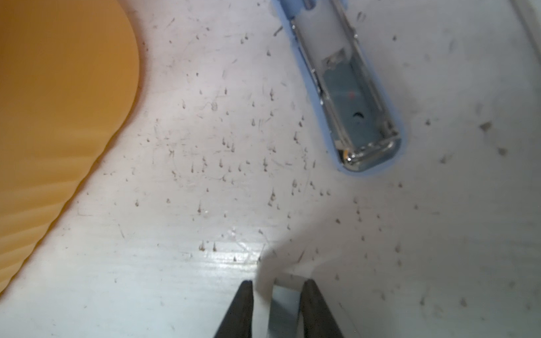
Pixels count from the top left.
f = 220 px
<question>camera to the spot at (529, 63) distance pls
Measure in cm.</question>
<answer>7.3 cm.</answer>
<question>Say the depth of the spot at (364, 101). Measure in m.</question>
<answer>0.076 m.</answer>
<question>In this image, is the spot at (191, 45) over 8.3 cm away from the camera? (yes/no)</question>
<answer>Yes.</answer>
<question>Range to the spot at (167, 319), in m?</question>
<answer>0.118 m.</answer>
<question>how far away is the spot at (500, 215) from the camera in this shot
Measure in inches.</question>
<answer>3.1 in.</answer>
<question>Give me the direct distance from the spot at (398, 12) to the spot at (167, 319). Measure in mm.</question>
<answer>169 mm.</answer>
